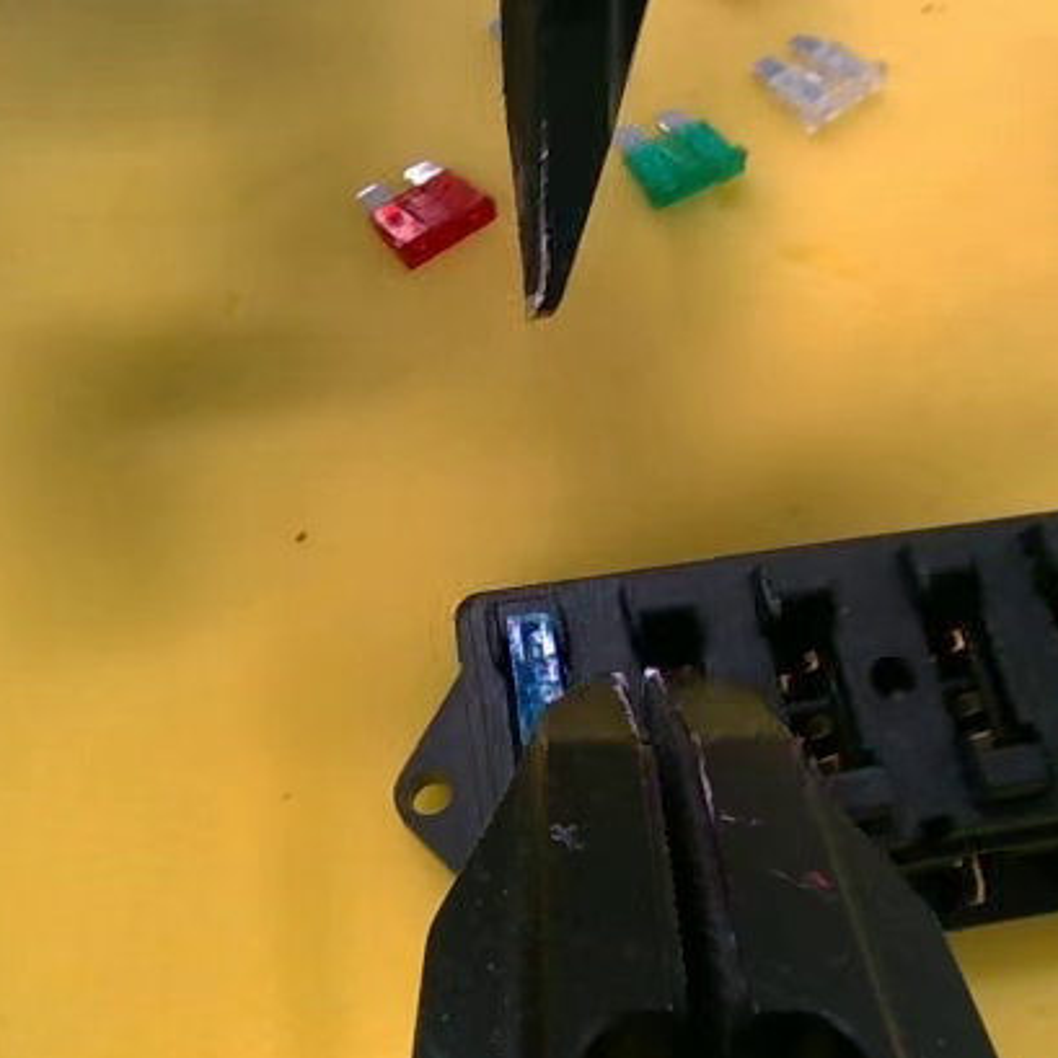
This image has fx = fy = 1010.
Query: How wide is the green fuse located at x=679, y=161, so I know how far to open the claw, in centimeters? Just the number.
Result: 1.9
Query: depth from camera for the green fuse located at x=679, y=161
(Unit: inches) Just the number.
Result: 6.8
